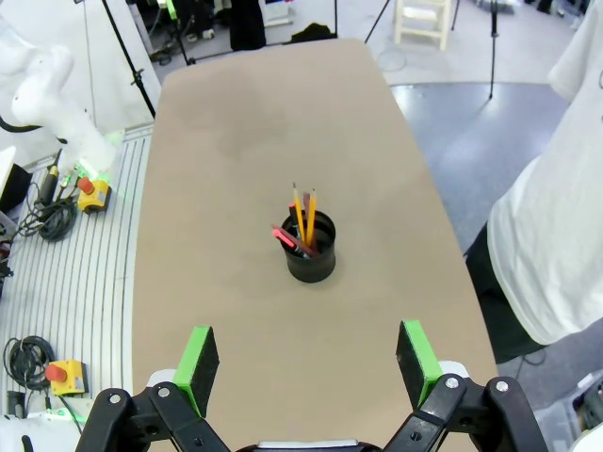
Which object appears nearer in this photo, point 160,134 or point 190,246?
point 190,246

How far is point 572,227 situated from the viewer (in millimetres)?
415

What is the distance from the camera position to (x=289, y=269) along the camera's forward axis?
1.879 feet

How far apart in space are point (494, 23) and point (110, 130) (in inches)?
103.53

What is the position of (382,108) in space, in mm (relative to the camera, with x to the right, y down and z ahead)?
(189, -294, 745)

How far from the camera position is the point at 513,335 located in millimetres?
640

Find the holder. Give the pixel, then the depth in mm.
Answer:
(310,252), 519 mm

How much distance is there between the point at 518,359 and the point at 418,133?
4.598 feet

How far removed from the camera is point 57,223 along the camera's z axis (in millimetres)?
838

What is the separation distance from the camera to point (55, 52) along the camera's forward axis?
630 mm

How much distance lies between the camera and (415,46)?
2399mm

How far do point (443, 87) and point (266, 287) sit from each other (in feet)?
7.34

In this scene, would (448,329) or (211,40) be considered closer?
(448,329)

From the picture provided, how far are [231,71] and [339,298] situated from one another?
0.70 metres

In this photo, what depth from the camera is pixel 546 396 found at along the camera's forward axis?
1137 millimetres

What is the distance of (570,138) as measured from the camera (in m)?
0.40

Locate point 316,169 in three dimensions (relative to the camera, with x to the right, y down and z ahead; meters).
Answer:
(0.029, -0.130, 0.674)

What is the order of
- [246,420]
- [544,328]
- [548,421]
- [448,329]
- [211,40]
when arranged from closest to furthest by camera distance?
[246,420] < [448,329] < [544,328] < [548,421] < [211,40]
